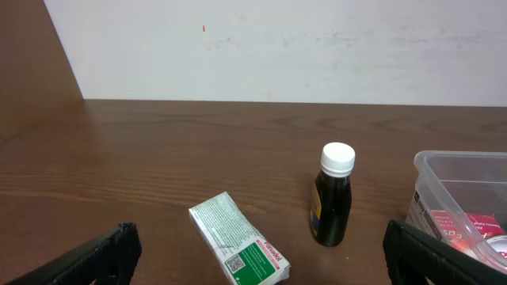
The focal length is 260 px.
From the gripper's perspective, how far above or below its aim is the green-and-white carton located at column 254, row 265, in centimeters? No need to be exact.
13 centimetres down
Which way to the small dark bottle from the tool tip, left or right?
Right
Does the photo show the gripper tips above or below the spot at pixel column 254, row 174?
Below
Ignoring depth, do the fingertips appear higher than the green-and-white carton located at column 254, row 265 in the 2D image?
Yes
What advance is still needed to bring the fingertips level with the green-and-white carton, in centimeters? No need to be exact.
9 centimetres
